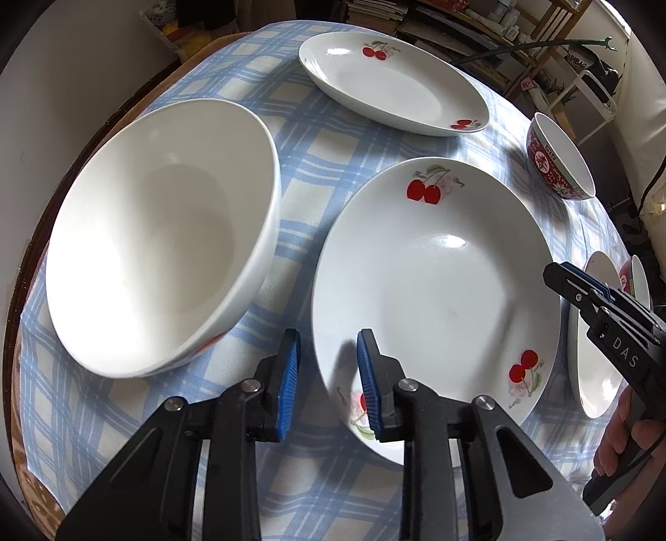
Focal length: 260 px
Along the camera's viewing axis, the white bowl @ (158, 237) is 13.0 cm out.
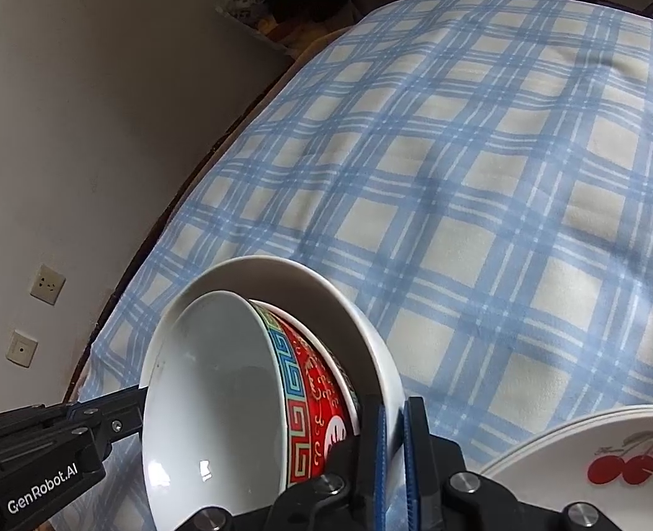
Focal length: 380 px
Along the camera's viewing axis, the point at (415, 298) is 17.6 cm out.
